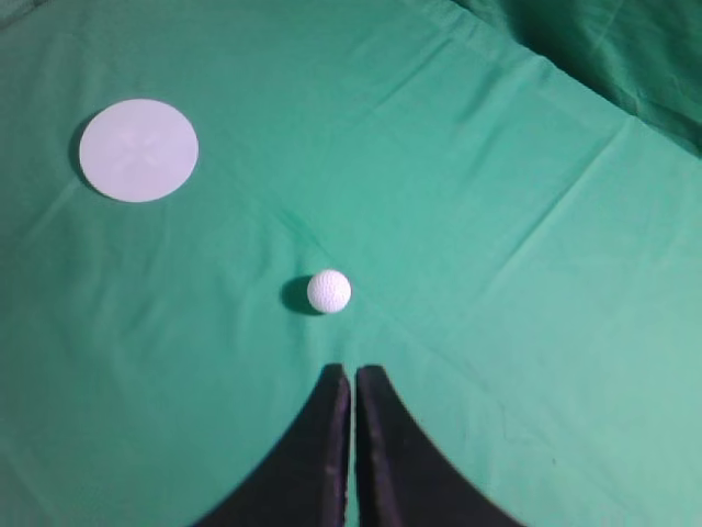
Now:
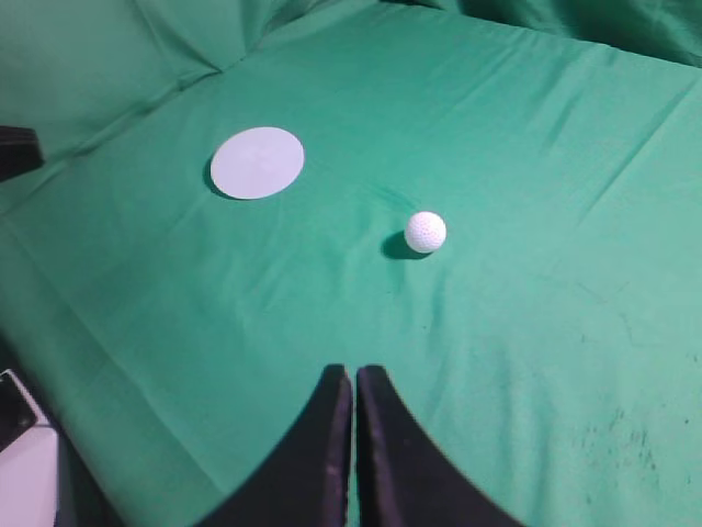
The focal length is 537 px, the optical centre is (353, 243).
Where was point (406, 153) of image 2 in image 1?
[317, 165]
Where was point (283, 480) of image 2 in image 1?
on the gripper
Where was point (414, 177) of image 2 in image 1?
[323, 201]
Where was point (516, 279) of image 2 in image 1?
[414, 352]
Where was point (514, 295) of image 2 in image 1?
[411, 372]
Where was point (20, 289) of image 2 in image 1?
out of view
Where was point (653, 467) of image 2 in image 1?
out of view
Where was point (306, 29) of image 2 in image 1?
out of view
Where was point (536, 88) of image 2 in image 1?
[464, 101]
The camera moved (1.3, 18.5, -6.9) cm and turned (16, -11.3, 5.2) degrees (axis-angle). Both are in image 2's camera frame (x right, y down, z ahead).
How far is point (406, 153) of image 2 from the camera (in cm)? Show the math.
In image 1: (317, 165)
Lens distortion: small
Corrected for the turn = (317, 165) rotated by (-16, 11.3, -5.2) degrees = (424, 315)
Parallax in y = 315 − 153 = 162 px
Pixels from centre = 315 − 243 = 72 px
Depth = (focal length × move down − pixels from centre × move ahead) / parallax = (537 × 18.5 − 72 × (-6.9)) / 162 = (9934.5 − (-496.8)) / 162 = 10431.3 / 162 = 64.4 cm
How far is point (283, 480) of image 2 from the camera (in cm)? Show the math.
In image 1: it moves with the camera, so can't triangulate
Depth ≈ 7.2 cm
